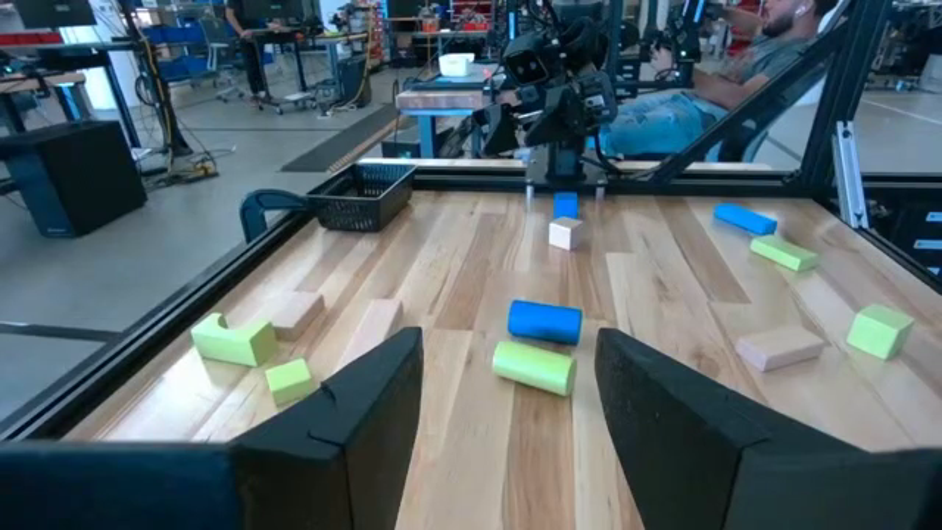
**Question:** Which direction, left or right as seen in the image, should the green block at (880, 326) be nudged to get it farther from the light green cylinder at (540, 368)?
**Answer:** right

**Question:** If the image's left-right axis were kept as is, which side of the light green cylinder at (540, 368) would the green block at (880, 326) be on: left or right?
**Answer:** right

